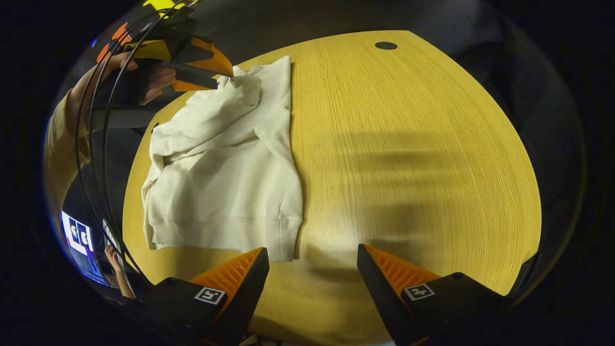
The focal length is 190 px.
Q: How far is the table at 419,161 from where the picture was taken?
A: About 191 mm.
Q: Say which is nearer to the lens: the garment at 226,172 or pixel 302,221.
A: Pixel 302,221.
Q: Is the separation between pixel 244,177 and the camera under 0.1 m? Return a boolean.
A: False
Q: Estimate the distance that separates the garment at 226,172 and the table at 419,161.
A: About 271 mm.
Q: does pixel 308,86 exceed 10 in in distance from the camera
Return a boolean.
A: True
